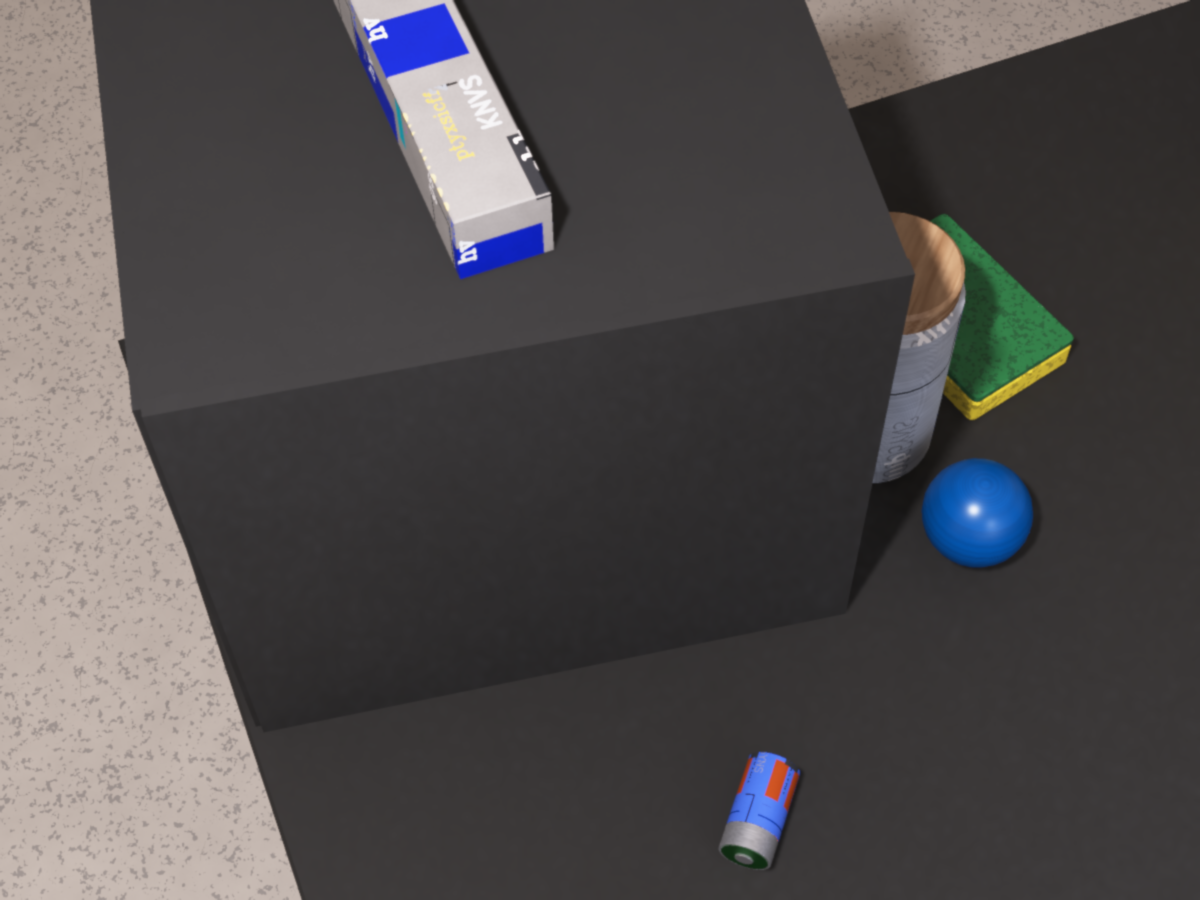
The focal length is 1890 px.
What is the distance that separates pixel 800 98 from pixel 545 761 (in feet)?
1.16

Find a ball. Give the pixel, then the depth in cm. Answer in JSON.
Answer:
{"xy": [977, 512], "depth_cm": 95.3}

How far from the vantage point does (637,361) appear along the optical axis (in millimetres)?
752

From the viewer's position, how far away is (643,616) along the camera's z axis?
3.066ft

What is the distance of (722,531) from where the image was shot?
2.890 ft

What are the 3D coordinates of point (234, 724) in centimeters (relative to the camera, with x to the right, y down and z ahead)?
(-31.2, 23.4, 160.9)

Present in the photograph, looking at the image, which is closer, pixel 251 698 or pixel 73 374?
pixel 251 698

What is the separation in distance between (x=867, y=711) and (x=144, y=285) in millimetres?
424

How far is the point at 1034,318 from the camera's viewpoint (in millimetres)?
1054

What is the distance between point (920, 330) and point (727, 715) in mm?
216

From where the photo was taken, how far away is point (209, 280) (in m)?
0.75

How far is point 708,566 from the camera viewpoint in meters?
0.91

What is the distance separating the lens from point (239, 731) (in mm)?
1606

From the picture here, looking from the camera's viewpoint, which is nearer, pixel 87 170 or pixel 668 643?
pixel 668 643

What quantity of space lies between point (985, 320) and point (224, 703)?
0.83 m

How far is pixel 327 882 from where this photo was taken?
906mm

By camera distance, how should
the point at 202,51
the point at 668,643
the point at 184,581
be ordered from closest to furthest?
the point at 202,51 < the point at 668,643 < the point at 184,581

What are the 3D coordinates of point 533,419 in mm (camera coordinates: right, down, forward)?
(-27, -12, 770)
